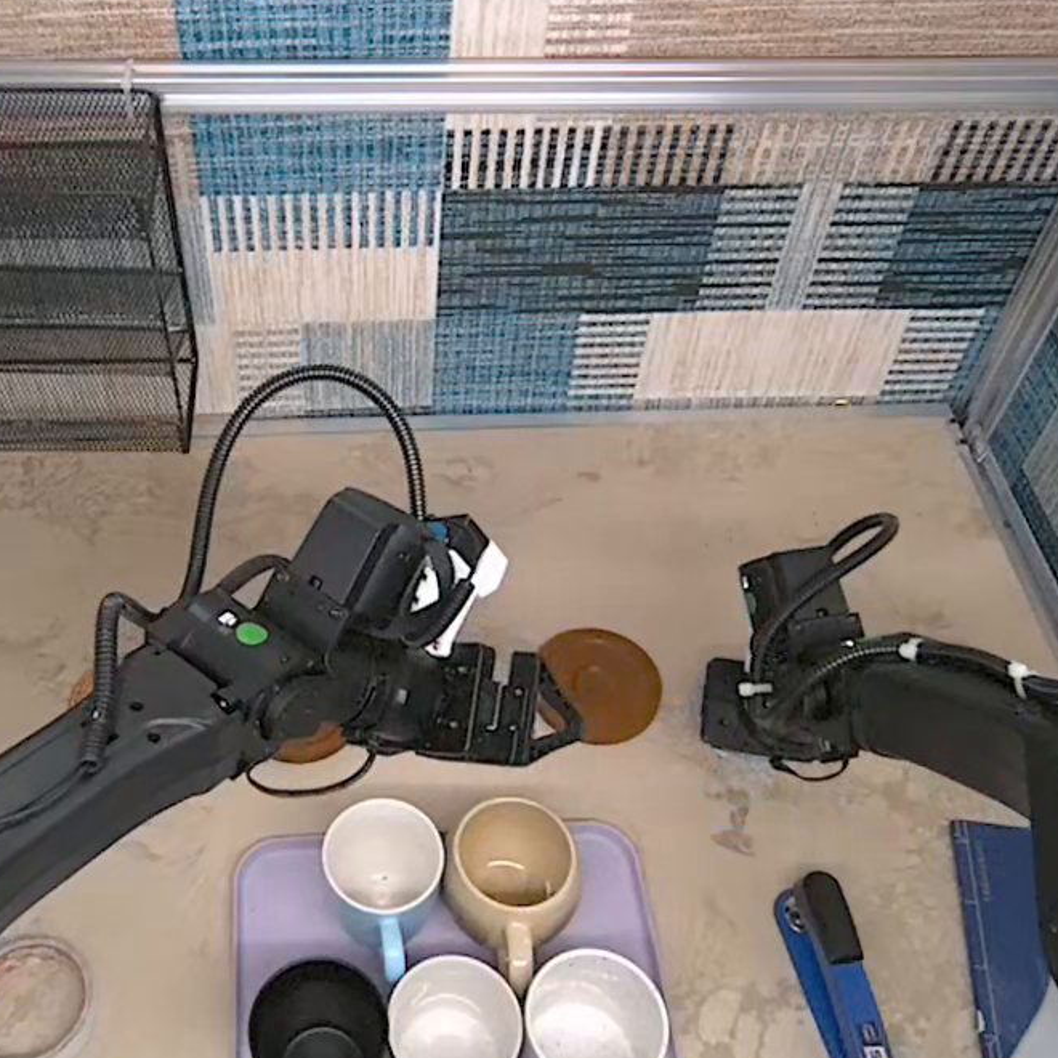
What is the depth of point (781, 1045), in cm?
84.6
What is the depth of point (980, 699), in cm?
60.9
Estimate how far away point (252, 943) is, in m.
0.894
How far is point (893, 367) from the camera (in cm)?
123.5
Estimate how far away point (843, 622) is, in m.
0.794
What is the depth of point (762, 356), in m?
1.224
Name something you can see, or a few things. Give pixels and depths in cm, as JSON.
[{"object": "white mug blue handle", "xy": [379, 858], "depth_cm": 88.8}, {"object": "beige ceramic mug", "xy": [512, 874], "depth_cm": 91.4}, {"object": "black mug", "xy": [318, 1025], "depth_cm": 84.1}, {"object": "white mug lavender handle", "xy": [456, 1025], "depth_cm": 83.7}, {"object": "lavender plastic tray", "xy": [287, 908], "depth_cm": 90.3}, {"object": "blue black stapler", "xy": [831, 962], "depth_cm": 83.9}]
